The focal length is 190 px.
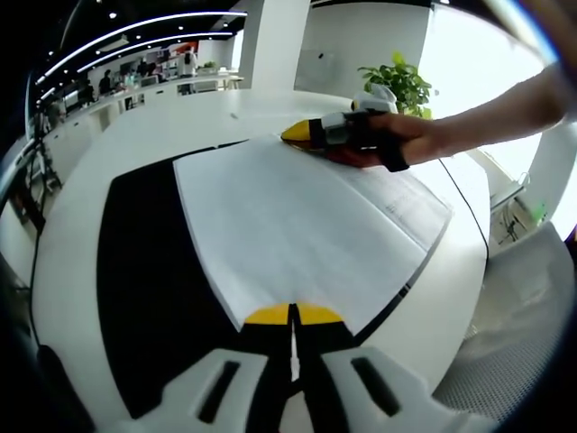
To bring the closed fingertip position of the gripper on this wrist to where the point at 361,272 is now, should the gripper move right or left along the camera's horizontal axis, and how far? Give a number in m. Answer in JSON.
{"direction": "right", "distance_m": 0.054}

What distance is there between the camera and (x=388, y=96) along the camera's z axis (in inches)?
9.16

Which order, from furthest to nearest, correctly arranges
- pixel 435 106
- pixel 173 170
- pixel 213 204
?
pixel 435 106 > pixel 173 170 > pixel 213 204

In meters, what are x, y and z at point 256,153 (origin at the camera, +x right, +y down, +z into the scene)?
(-0.052, -0.091, 0.265)

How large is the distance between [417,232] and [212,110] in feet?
1.89

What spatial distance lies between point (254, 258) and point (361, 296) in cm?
9.0

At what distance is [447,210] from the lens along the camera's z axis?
0.25m

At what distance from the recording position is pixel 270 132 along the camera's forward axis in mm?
355

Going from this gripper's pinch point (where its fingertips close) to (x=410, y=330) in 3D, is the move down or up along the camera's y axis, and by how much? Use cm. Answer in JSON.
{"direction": "down", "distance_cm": 3.6}

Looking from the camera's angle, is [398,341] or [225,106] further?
[225,106]

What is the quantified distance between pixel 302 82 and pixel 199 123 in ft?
11.45

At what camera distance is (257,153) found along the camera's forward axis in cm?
26.5

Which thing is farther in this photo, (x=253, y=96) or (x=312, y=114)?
(x=253, y=96)

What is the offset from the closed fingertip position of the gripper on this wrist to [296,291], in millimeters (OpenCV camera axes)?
(-1, -4, 15)

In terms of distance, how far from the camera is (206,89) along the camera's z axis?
9.972 ft

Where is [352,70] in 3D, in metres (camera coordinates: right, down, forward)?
(0.922, -2.207, 2.156)

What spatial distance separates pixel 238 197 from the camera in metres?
0.20

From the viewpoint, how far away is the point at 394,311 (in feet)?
0.41

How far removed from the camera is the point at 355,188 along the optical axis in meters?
0.23

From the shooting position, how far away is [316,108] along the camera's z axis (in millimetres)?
617

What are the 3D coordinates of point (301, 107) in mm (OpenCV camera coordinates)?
(32, -379, 588)

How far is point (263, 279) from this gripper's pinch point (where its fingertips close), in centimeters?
3.3

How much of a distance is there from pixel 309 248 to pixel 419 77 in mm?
962

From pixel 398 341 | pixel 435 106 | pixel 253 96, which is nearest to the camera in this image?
pixel 398 341

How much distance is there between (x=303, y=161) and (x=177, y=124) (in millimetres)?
345

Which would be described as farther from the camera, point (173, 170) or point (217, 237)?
point (173, 170)
